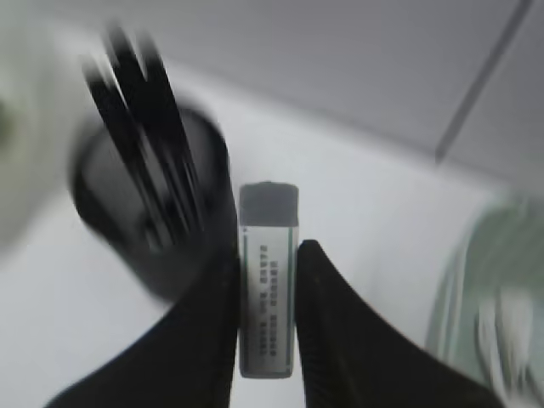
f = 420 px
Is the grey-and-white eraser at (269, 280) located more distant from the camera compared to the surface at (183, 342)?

Yes

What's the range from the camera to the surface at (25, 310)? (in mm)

The depth is 249 mm.

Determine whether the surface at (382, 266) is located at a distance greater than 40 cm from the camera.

No

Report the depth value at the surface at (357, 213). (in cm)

Around 28.7 cm.

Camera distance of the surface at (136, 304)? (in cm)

About 25.7 cm.

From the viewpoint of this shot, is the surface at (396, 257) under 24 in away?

Yes

